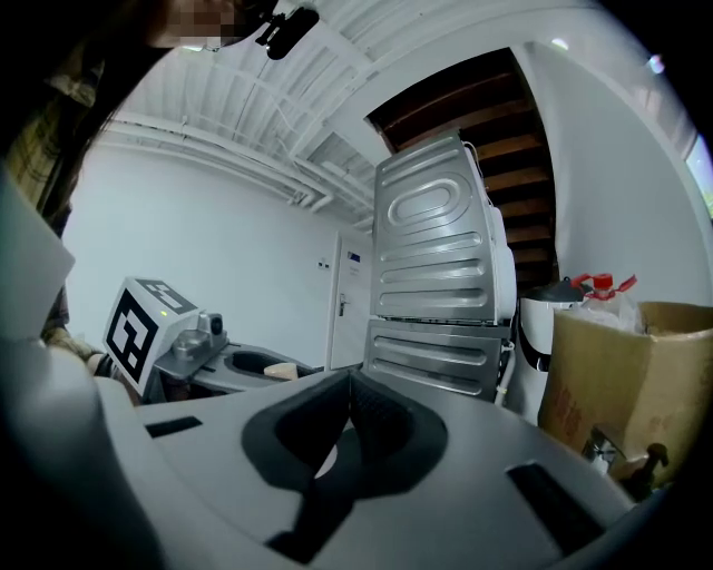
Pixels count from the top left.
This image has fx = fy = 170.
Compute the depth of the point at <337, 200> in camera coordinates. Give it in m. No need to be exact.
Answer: 2.27 metres
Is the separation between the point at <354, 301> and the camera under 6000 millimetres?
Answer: yes
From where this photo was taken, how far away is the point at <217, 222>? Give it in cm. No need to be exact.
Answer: 140 centimetres
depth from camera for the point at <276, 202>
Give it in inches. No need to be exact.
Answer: 72 inches
